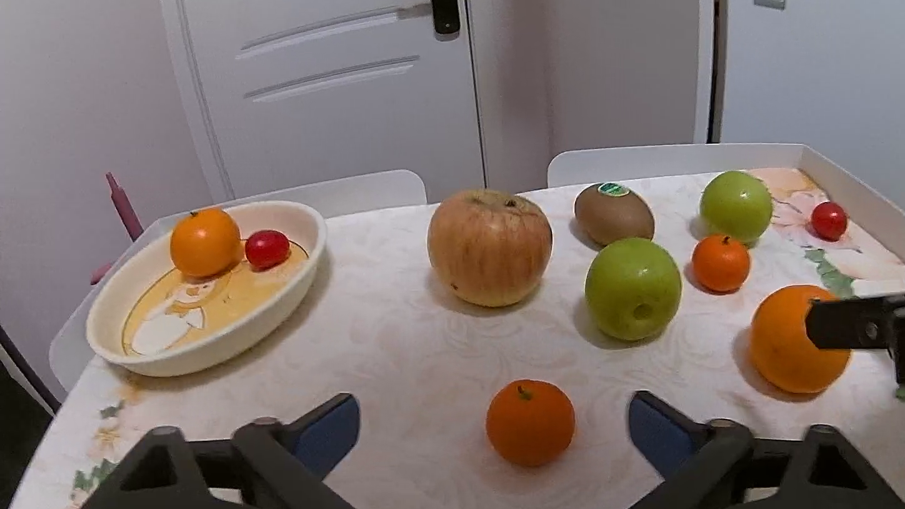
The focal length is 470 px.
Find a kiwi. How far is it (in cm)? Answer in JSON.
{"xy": [614, 214], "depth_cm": 30.5}
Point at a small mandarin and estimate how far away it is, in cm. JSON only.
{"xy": [530, 424], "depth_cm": 17.9}
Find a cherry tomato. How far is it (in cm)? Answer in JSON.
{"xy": [829, 221], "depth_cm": 30.6}
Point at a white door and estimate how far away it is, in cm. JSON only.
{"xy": [325, 29], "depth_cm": 100.1}
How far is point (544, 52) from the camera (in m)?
1.10
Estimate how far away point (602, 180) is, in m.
0.39
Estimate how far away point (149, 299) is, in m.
0.31
